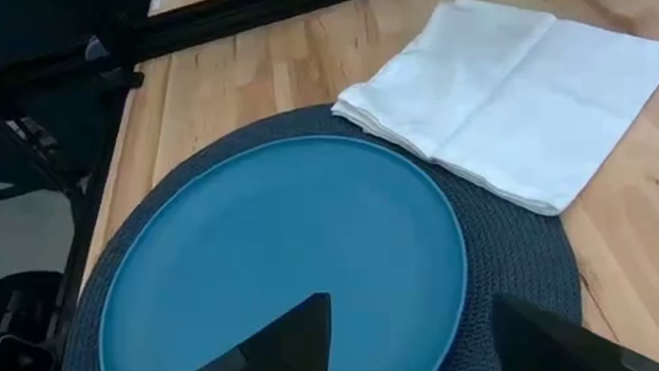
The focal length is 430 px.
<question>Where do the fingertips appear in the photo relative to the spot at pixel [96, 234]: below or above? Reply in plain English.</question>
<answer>The fingertips appear below the spot at pixel [96, 234] in the photo.</answer>
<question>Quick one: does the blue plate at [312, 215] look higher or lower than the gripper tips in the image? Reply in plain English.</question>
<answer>In the image, the blue plate at [312, 215] appears higher than the gripper tips.</answer>
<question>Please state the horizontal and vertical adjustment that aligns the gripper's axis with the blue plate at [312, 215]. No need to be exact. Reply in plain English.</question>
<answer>Aligning the claw with the blue plate at [312, 215] in the gripper's frame takes 6 centimeters left and 5 centimeters down.</answer>
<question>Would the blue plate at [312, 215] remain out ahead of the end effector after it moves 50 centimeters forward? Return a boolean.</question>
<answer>false</answer>
